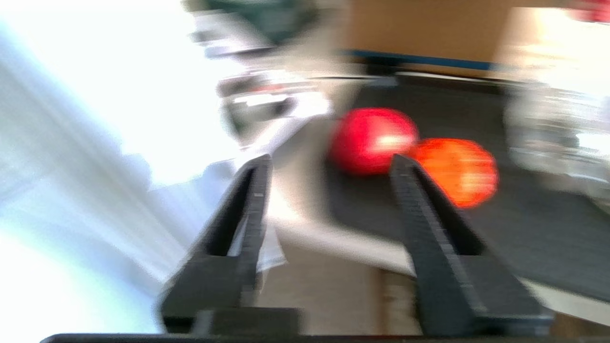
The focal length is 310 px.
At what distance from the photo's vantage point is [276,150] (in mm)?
468

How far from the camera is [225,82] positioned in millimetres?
518

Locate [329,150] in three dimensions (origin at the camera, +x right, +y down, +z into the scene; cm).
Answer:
(3.3, -3.2, 45.4)

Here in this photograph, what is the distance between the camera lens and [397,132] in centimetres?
36.6

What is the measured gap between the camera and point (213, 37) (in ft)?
2.15

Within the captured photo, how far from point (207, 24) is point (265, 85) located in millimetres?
292

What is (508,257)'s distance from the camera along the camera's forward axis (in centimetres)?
33.4

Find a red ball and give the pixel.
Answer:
[374, 140]

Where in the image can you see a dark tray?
[524,229]

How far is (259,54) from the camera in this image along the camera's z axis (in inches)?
26.38

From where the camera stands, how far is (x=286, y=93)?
0.48 metres

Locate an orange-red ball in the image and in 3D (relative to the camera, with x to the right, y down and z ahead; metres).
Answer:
[457,172], at (0.177, 0.000, 0.361)

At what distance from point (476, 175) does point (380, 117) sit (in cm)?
13.1

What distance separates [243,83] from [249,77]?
0.02 meters

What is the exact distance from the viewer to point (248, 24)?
2.172 feet

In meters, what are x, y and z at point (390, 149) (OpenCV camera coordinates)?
(0.099, -0.027, 0.364)
